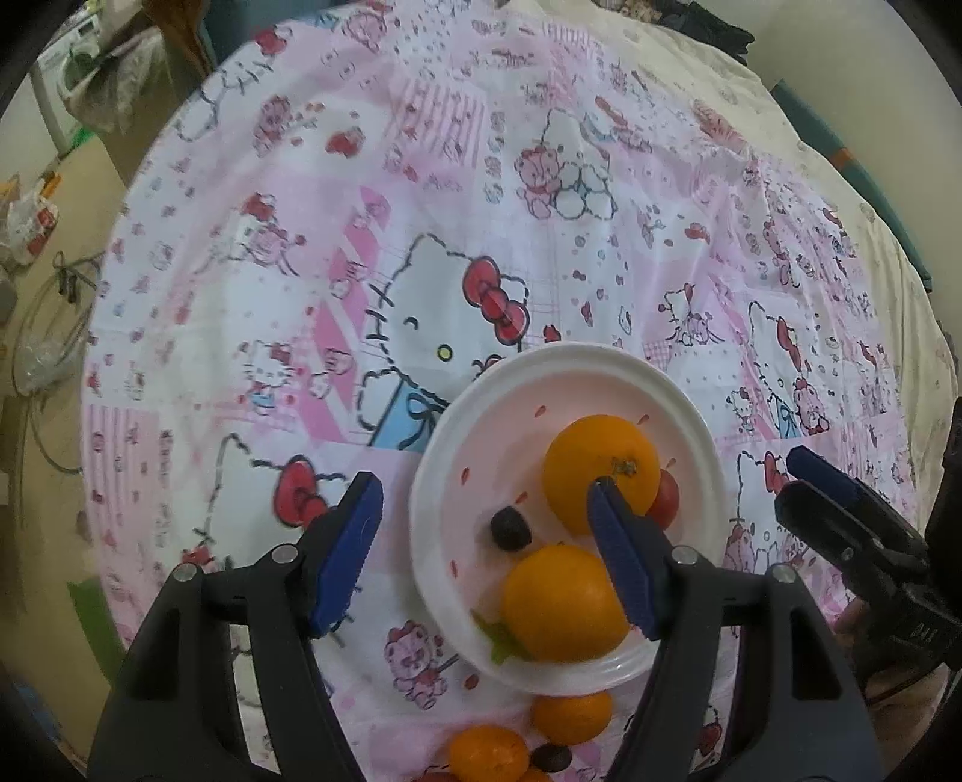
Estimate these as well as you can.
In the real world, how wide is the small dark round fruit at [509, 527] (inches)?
0.7 in
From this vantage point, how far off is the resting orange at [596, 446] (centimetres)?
16.5 cm
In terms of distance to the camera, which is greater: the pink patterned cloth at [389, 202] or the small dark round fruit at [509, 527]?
the pink patterned cloth
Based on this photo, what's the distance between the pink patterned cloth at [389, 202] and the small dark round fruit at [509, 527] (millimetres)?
212 mm
